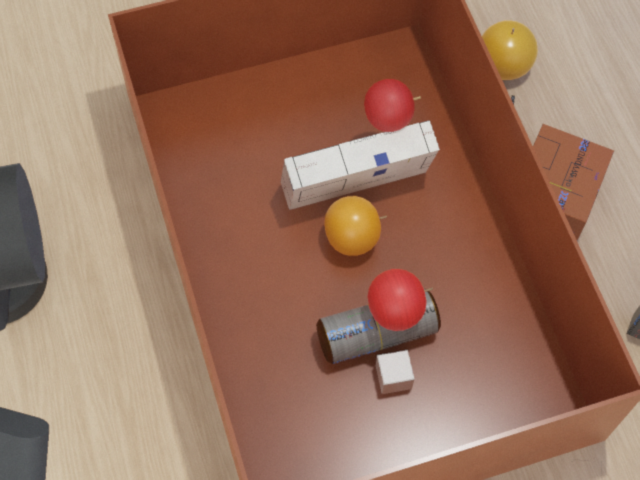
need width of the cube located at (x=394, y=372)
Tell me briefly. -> That'd be about 0.04 metres.
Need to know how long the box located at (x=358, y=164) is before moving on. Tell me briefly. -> I'd guess 0.19 metres.
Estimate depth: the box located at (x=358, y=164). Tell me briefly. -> Its depth is about 1.29 metres.
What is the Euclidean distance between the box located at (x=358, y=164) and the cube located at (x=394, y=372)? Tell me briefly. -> 0.24 metres
